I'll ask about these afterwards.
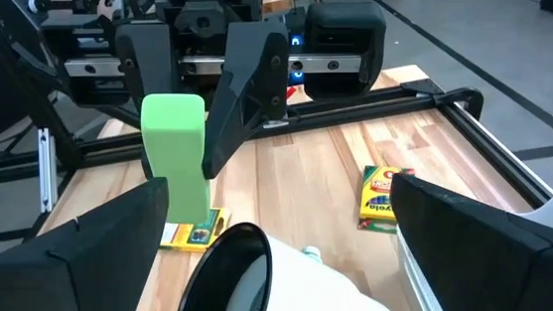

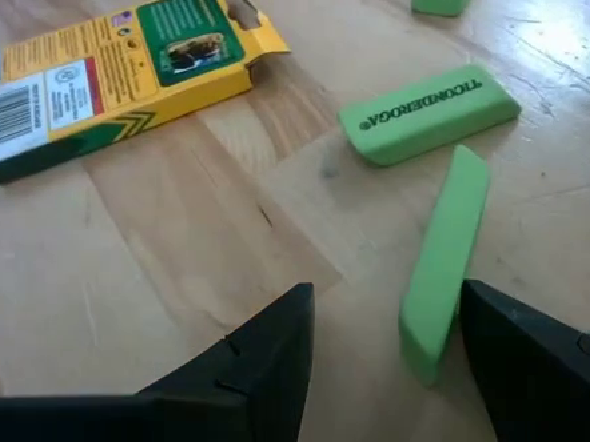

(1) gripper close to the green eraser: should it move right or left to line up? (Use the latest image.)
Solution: Right.
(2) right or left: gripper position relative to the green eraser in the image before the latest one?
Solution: Right.
